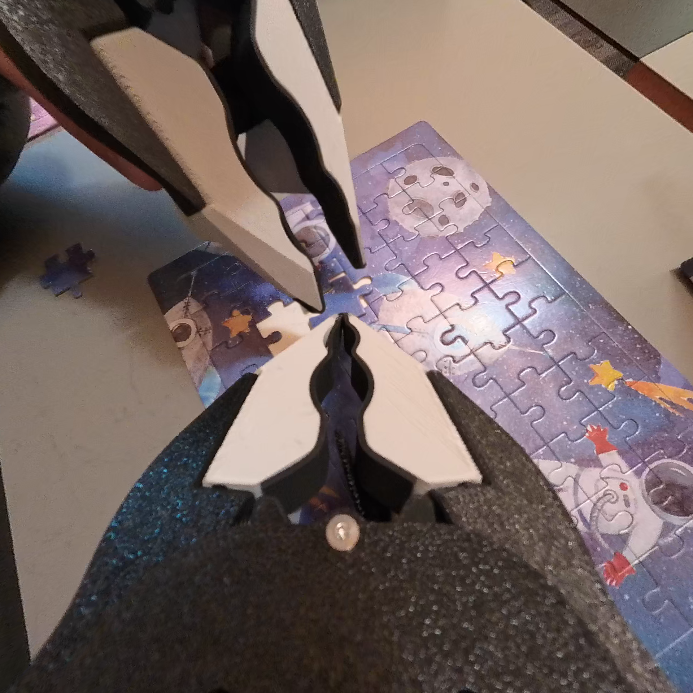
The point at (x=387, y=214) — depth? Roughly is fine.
About 19 centimetres.

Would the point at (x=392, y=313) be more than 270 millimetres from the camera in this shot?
No

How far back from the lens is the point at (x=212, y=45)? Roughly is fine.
It's 11 centimetres away.

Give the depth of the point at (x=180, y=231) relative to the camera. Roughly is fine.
Its depth is about 20 centimetres.

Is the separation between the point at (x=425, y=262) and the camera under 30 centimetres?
Yes

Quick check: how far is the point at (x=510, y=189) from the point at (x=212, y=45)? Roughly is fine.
About 17 centimetres, straight-line.

